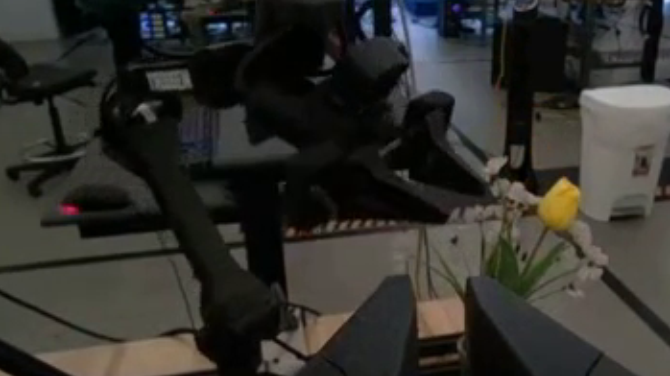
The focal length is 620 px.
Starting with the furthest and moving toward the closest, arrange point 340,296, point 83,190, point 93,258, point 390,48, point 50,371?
1. point 93,258
2. point 340,296
3. point 83,190
4. point 50,371
5. point 390,48

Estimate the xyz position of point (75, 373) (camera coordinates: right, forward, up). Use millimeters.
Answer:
(-343, 850, -247)

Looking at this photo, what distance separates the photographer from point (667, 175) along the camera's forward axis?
3438 millimetres

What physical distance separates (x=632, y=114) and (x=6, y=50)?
3155mm

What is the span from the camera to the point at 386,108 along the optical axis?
0.482m

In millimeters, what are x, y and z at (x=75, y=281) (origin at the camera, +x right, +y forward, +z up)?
(-1117, 2771, -404)

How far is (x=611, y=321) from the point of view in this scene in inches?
88.96

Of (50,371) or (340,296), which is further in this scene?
(340,296)

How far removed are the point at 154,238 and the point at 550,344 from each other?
10.326 feet

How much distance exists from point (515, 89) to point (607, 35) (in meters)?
2.355

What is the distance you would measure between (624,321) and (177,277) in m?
1.849

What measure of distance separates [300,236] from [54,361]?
2.023 metres

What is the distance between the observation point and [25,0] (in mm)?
5859

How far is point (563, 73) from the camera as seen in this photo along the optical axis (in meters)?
4.912

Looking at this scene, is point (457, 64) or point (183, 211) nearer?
point (183, 211)

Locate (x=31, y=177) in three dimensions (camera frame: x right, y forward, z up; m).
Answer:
(-1.803, 3.843, 0.062)

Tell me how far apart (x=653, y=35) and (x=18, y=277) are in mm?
4458

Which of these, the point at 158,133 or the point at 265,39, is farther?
the point at 158,133

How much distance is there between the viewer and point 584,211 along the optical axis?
3071 millimetres

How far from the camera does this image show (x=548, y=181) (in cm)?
341.2

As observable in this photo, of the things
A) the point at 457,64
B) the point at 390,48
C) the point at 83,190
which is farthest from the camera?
the point at 457,64

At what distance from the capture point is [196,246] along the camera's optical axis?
73.2 centimetres

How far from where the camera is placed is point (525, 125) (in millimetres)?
3380
